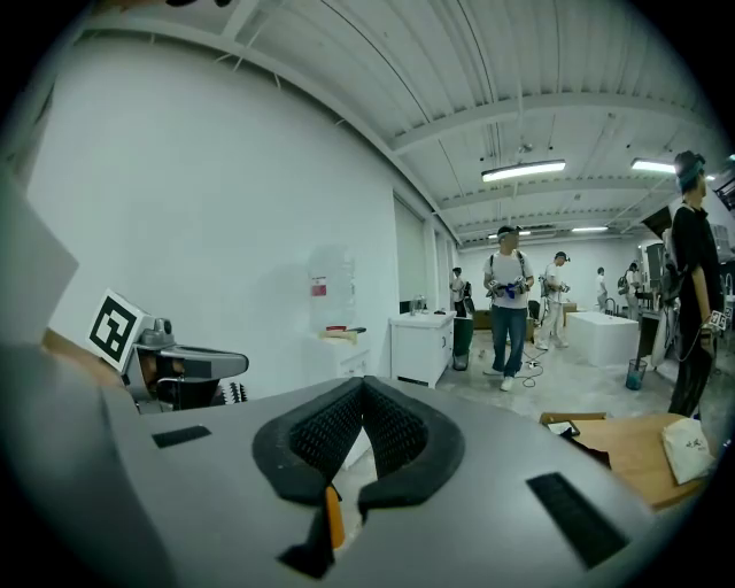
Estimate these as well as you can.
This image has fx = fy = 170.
I'd like the distance from the camera to the spot at pixel (397,368). (Unit: feet) A rough figure will do.
Its depth is about 5 ft.
The spot at pixel (294,137) — depth? (Unit: feet) A rough figure will do.
It's about 3 ft away.
Depth to the spot at pixel (311,173), please. (Unit: feet) A rough figure will do.
Maybe 4 ft.
How far apart are the spot at pixel (455,177) and the spot at pixel (397,368) in real space, point to point? (Unit: feet) A rough figure will do.
Looks like 9 ft.
